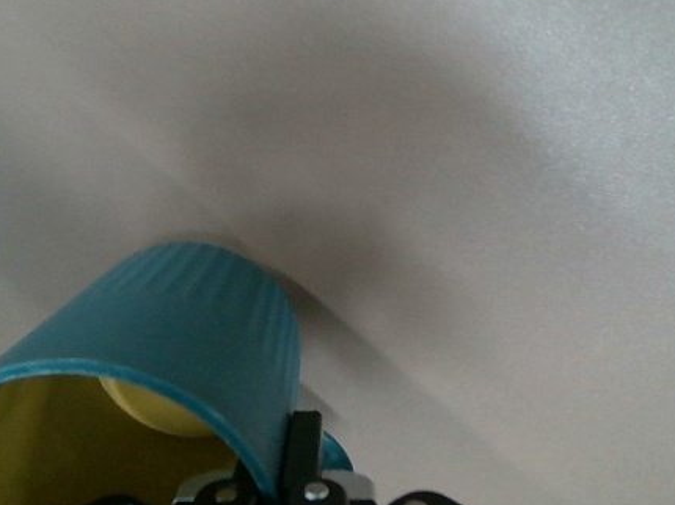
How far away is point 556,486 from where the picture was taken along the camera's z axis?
218 mm

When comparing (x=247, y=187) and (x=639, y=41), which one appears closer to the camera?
(x=639, y=41)

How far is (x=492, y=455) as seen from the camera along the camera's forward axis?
21.9 centimetres

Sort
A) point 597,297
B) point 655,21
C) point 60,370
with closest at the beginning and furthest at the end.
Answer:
point 60,370, point 655,21, point 597,297

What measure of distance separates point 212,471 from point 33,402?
6.0 cm

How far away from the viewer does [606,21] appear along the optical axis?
0.173 meters

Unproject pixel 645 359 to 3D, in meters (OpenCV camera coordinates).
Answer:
(0.100, 0.035, 0.200)

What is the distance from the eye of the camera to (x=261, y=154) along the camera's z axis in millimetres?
201

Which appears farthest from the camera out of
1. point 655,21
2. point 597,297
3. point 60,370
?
point 597,297

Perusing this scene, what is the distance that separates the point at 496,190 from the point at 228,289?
89mm

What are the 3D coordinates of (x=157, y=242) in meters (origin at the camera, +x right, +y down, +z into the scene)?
(-0.065, -0.004, 0.217)

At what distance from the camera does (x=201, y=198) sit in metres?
0.209

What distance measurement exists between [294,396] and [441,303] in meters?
0.061

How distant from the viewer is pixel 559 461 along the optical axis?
215 mm

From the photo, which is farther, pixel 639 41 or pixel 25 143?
pixel 25 143

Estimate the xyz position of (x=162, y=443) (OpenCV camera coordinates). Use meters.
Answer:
(-0.060, 0.065, 0.210)

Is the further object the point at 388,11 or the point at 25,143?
the point at 25,143

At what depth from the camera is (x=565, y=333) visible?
0.202 m

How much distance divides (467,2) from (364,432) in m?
0.150

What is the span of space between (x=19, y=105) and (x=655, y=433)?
0.809ft

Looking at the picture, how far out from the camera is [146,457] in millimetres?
203

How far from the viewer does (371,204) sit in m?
0.200

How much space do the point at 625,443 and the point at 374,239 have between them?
110 mm
